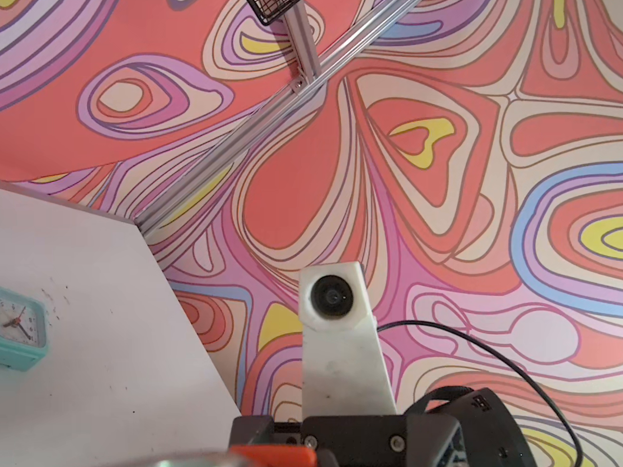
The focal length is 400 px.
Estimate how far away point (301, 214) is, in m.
0.76
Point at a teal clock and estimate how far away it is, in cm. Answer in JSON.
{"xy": [7, 336], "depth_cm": 35.1}
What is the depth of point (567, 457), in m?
0.60
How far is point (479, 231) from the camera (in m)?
0.66
